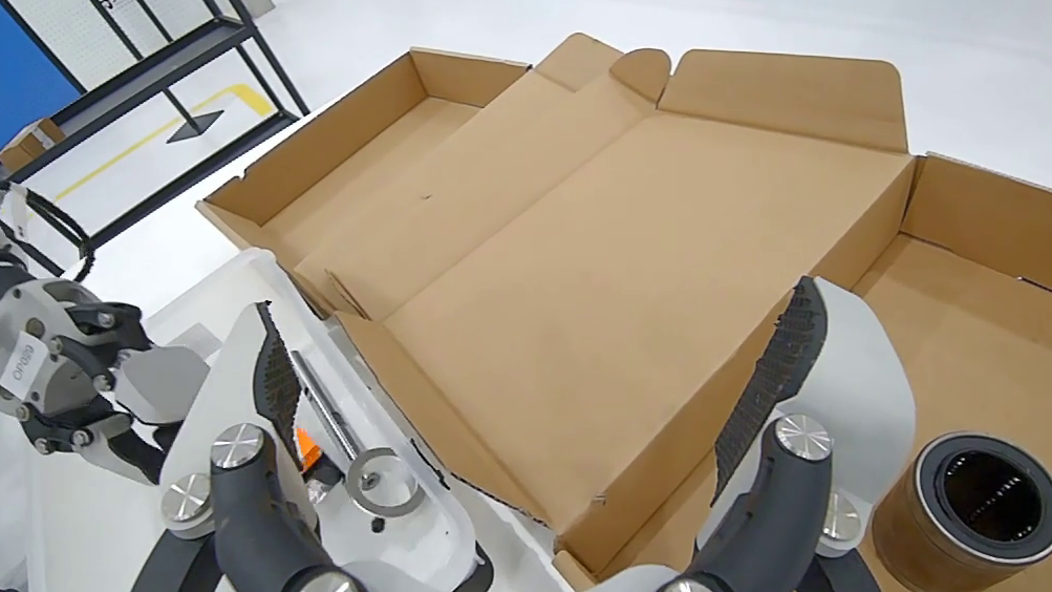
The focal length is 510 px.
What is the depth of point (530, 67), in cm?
53.0
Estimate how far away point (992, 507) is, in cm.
19.2
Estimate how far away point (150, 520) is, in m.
0.36
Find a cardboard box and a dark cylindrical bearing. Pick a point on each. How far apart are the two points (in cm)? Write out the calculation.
Cardboard box: at (565, 283), depth ≈ 33.3 cm
Dark cylindrical bearing: at (975, 510), depth ≈ 20.0 cm
Offset across the image ≈ 19.1 cm
Depth offset = 33.3 - 20.0 = 13.3 cm
Total distance = sqrt(offset across the image^2 + depth offset^2) = sqrt(19.1^2 + 13.3^2) = 23.3 cm
